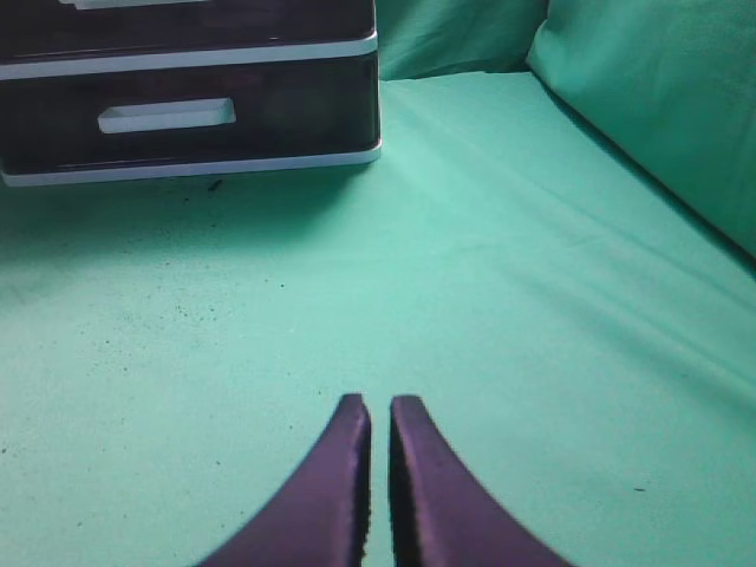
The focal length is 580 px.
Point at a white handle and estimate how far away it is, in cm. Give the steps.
Position in the image: (210, 111)
Edge pixels: (98, 121), (234, 110)
Span in the image = sqrt((234 - 98)**2 + (121 - 110)**2) = 136 px
Real span ~ 8.9 cm
Distance = focal length * real span / span in the image = 580 * 8.9 / 136 = 38.0 cm
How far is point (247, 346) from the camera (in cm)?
31.4
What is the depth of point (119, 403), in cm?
28.9
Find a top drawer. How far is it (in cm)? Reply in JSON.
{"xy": [49, 32], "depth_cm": 37.9}
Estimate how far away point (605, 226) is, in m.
0.380
